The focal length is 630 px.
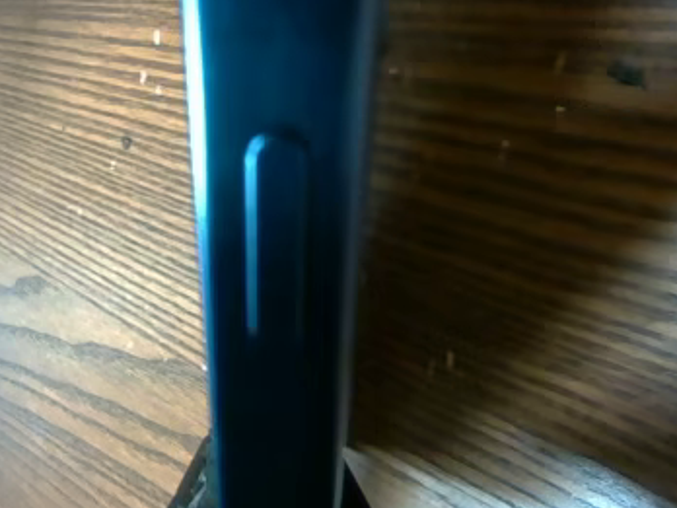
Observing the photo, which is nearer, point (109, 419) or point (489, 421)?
point (489, 421)

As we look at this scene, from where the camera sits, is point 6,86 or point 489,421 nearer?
point 489,421

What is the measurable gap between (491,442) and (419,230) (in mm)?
38

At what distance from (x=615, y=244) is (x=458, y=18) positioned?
0.042 m

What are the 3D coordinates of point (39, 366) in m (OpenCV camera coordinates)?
(-0.106, 0.040, 0.216)

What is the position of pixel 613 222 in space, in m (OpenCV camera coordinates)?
(0.039, -0.004, 0.092)

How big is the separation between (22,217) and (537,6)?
0.583 feet

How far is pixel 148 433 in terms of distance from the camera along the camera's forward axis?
178 mm

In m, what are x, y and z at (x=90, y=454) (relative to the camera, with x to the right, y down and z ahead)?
(-0.081, 0.066, 0.202)

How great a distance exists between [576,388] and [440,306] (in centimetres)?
2.5

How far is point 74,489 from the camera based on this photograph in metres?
0.214

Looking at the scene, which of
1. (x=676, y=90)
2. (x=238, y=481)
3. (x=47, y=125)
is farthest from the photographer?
(x=47, y=125)

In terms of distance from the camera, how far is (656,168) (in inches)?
3.43

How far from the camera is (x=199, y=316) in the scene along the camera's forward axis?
15.4 cm

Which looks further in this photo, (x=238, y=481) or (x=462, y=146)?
(x=462, y=146)

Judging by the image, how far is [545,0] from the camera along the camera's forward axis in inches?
3.62

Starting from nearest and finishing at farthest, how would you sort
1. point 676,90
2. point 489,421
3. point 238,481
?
point 238,481 < point 676,90 < point 489,421

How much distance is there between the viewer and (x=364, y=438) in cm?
12.8

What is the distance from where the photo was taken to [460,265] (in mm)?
108

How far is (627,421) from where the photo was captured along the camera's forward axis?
0.095m

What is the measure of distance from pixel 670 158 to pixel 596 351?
1.16 inches

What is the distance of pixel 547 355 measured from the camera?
0.101 meters

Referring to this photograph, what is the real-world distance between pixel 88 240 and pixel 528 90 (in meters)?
0.135
